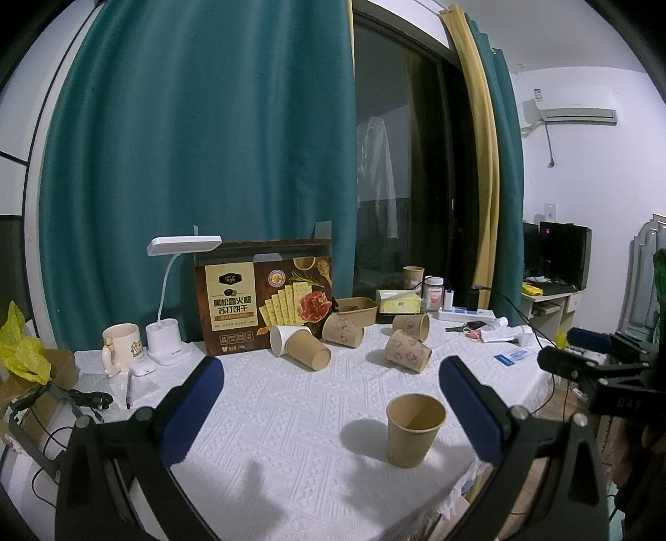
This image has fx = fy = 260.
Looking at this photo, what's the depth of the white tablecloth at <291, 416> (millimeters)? Estimated at 368 millimeters.
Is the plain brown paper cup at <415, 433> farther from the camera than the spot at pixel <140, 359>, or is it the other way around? The spot at pixel <140, 359>.
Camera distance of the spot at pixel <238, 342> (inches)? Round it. 22 inches or so.
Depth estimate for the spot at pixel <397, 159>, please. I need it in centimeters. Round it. 147 centimeters or so.
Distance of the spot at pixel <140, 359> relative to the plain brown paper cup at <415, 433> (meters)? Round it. Looks like 0.56 meters.
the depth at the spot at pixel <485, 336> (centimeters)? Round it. Approximately 59 centimeters.
